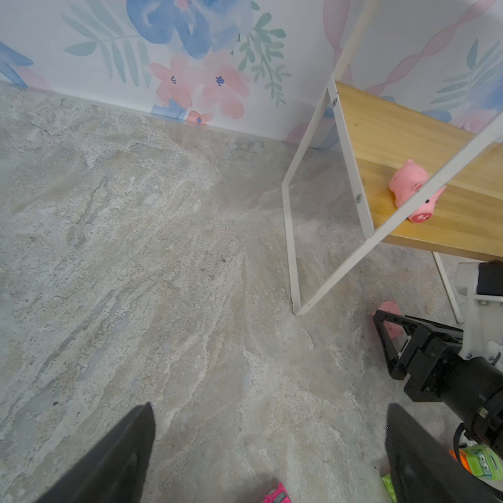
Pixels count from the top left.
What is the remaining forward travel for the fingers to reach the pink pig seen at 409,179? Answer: 0.174 m.
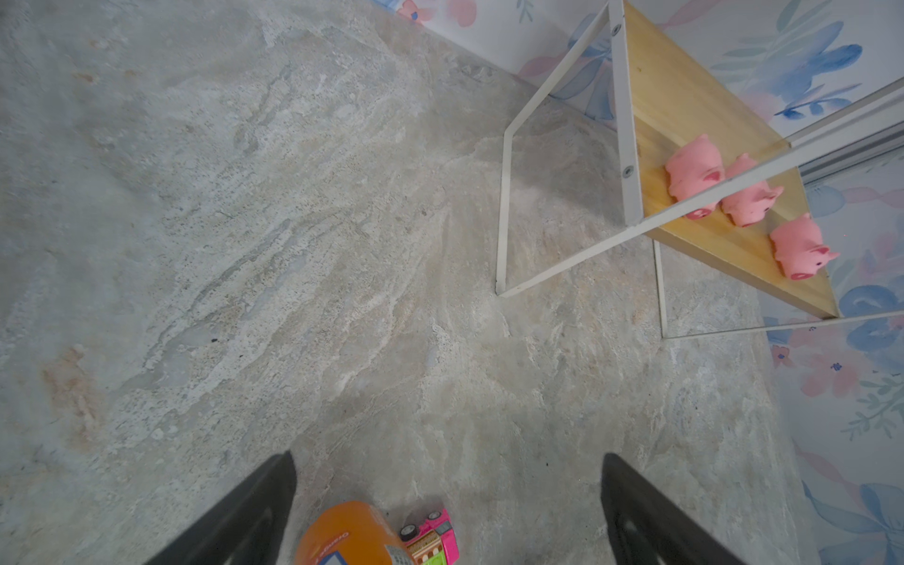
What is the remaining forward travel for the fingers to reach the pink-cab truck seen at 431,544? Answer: 0.062 m.
